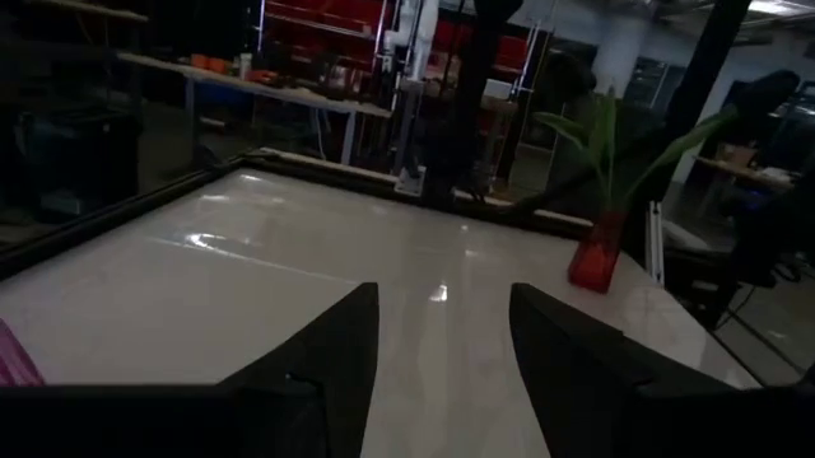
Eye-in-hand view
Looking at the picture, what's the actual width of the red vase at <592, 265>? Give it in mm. Approximately 50 millimetres.
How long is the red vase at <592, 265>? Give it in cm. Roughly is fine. Approximately 11 centimetres.
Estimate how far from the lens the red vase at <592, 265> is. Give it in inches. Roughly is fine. Estimated at 22 inches.
